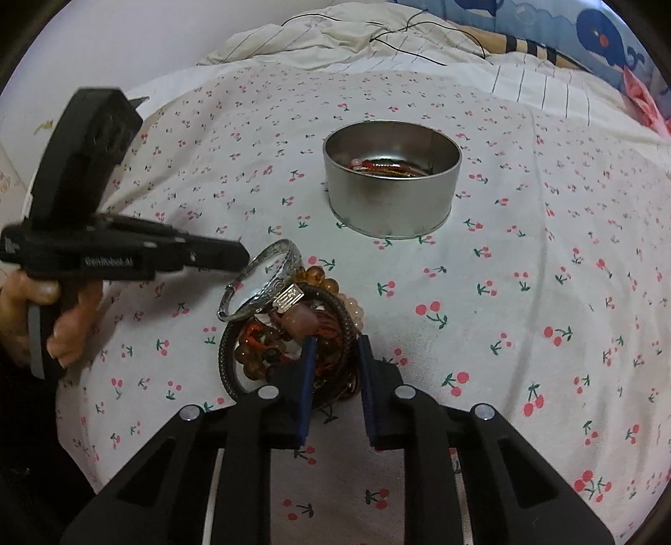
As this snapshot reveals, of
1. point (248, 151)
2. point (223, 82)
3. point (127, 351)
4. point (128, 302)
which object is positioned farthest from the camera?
point (223, 82)

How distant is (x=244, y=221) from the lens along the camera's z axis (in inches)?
8.19

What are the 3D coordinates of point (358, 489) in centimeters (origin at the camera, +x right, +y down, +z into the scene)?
(1.0, 9.4, 8.8)

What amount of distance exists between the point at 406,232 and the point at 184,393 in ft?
0.578

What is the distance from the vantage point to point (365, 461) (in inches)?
3.82

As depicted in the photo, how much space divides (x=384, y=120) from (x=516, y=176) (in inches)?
5.23

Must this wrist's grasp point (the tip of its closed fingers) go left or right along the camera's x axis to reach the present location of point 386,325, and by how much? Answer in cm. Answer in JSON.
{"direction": "right", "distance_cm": 2.7}

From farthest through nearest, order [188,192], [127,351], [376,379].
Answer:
[188,192] → [127,351] → [376,379]

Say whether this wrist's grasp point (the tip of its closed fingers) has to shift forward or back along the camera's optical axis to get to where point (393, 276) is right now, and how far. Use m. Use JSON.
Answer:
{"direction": "forward", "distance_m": 0.026}

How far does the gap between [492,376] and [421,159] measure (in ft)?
0.578

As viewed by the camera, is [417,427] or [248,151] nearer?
[417,427]

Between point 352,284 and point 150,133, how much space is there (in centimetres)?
40.3

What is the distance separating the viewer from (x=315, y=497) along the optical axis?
0.087 meters

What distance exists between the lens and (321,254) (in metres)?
0.174

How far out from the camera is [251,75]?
0.405 metres

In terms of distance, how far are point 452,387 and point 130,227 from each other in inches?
8.81

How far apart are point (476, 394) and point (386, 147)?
20.0 cm

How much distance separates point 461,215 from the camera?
0.176 metres

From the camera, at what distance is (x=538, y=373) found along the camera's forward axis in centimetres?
9.6

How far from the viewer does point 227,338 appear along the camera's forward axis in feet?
0.449

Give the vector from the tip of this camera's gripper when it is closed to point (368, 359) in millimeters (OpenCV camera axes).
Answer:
(11, -6, -32)

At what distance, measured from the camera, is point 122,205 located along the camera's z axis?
0.266 m

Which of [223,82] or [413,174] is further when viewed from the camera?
[223,82]

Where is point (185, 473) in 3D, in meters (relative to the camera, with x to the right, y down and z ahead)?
(-0.037, 0.046, 0.041)

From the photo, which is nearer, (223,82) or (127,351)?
(127,351)

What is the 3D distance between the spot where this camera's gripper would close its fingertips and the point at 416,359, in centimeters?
4.0

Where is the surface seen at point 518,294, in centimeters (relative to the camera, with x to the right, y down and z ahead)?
(10.7, 0.8, 12.4)
